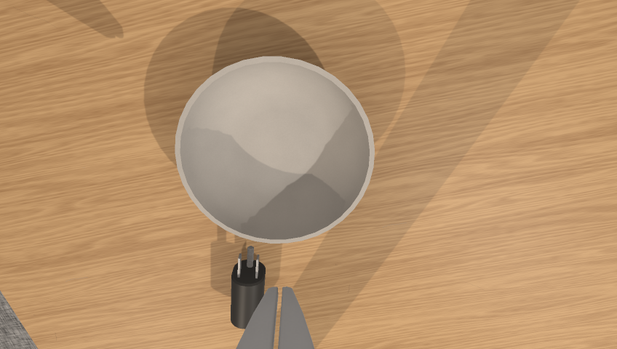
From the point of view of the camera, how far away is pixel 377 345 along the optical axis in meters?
0.328

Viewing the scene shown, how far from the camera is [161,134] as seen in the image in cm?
24.9

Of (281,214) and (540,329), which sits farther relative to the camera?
(540,329)

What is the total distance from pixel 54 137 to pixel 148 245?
0.321ft

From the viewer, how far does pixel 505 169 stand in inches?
10.39

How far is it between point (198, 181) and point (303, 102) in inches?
3.26

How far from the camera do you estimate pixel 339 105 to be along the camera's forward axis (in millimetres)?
227

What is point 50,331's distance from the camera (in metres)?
0.314

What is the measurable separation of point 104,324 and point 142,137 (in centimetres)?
17.4

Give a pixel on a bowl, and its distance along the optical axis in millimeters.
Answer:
(274,150), 251 millimeters

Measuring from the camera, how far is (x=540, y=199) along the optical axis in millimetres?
274

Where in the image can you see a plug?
(246,289)

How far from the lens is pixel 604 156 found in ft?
0.859

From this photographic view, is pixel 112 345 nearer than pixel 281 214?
No

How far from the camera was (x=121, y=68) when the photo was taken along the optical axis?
0.761 feet

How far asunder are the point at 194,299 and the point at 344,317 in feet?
0.410

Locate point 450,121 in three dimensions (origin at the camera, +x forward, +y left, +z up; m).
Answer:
(0.250, -0.095, 0.035)

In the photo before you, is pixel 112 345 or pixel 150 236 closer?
pixel 150 236

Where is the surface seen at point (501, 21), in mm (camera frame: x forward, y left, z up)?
(225, -117, 93)
